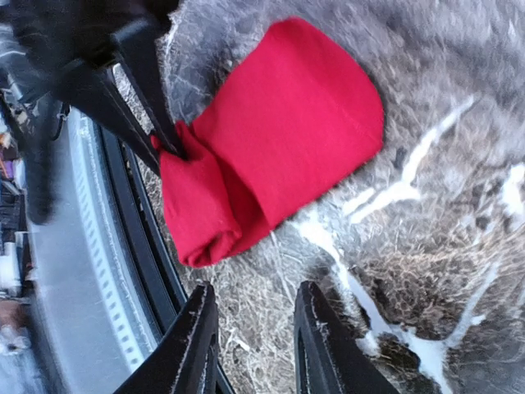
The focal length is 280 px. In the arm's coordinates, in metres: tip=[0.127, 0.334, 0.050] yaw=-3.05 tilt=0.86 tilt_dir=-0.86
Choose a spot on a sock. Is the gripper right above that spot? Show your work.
Sock: pixel (287, 123)
Where the gripper would land: (314, 272)
Gap right in the image: about -0.010 m
Gap up in the image: about 0.064 m
Image right, in the arm's axes = (cos(yaw), sin(yaw)) = (cos(-3.05), sin(-3.05)) = (-0.996, -0.091)
Image up, in the arm's axes = (-sin(yaw), cos(yaw)) = (0.091, -0.996)
Move = gap right * image right + gap up * image up = -0.010 * (-0.996, -0.091) + 0.064 * (0.091, -0.996) = (0.016, -0.063) m
Target = tip + move = (0.127, 0.334) + (0.016, -0.063) = (0.143, 0.271) m
Distance to move = sqrt(0.016^2 + (-0.063)^2) = 0.065 m
Lined up (within 0.02 m)? 0.065 >= 0.02, so no
